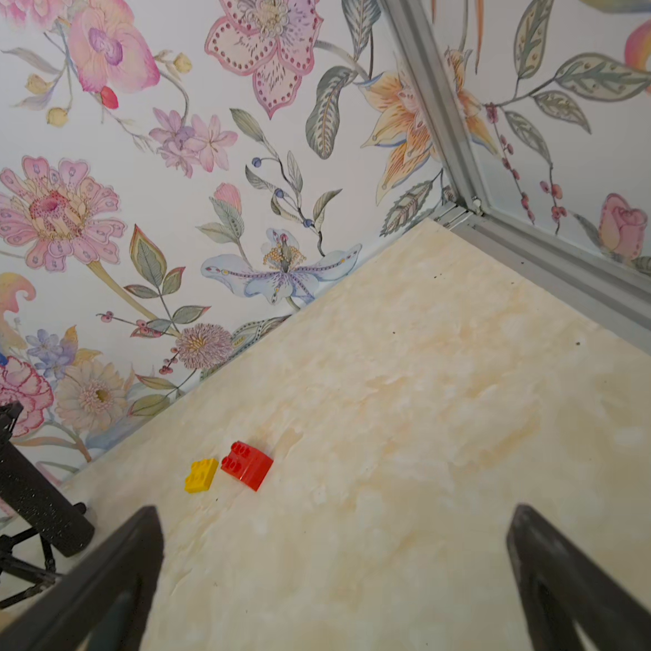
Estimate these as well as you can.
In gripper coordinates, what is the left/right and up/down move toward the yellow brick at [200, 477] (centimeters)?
left by 15.5 cm / down by 25.0 cm

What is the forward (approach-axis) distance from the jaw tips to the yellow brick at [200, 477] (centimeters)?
about 23.9 cm

